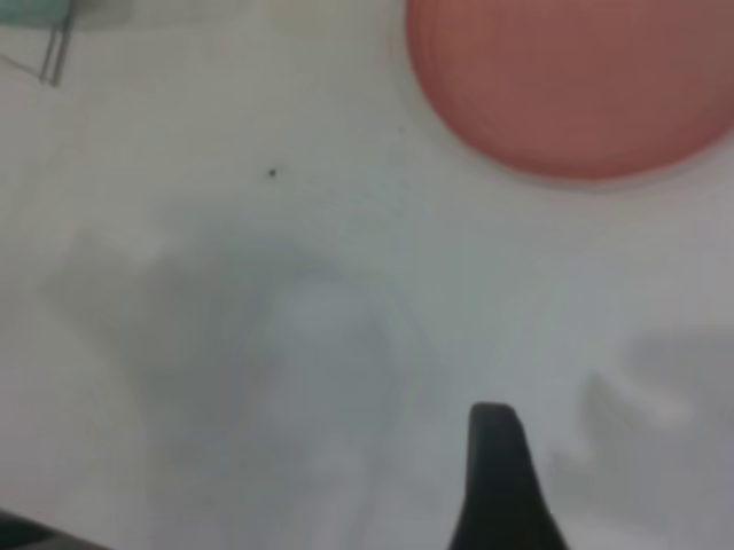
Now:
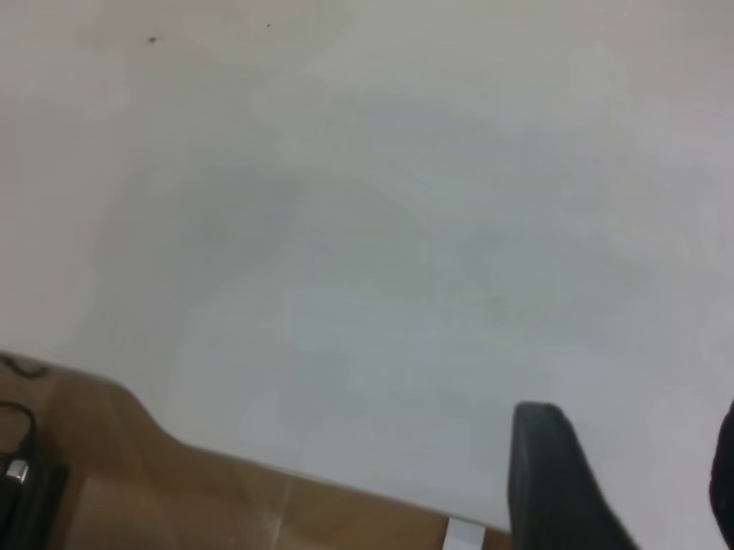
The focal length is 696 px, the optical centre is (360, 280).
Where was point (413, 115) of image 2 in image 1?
[591, 237]
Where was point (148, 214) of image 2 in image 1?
[285, 401]
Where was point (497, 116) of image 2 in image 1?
[717, 226]
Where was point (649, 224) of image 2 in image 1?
out of view
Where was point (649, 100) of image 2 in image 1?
out of view
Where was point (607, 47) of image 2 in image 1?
out of view
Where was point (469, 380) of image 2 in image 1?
out of view
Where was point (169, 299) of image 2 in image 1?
[320, 507]
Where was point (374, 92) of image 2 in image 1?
[534, 208]
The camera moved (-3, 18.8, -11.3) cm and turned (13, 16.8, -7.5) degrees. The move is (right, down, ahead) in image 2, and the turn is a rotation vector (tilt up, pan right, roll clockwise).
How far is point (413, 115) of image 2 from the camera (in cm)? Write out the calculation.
In image 1: (591, 237)
Lens distortion: small
Corrected for the turn = (591, 237) rotated by (-13, -16.8, 7.5) degrees = (374, 411)
Shift in y = 411 - 115 = 296 px
Pixels from centre = 411 - 280 = 131 px
Depth = (focal length * move down - pixels from centre * move ahead) / shift = (696 * 18.8 - 131 * (-11.3)) / 296 = (13084.8 - (-1480.3)) / 296 = 14565.1 / 296 = 49.2 cm
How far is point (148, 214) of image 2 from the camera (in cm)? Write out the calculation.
In image 1: (285, 401)
Lens distortion: small
Corrected for the turn = (285, 401) rotated by (-13, -16.8, 7.5) degrees = (21, 565)
Shift in y = 565 - 214 = 351 px
Pixels from centre = 565 - 280 = 285 px
Depth = (focal length * move down - pixels from centre * move ahead) / shift = (696 * 18.8 - 285 * (-11.3)) / 351 = (13084.8 - (-3220.5)) / 351 = 16305.3 / 351 = 46.5 cm
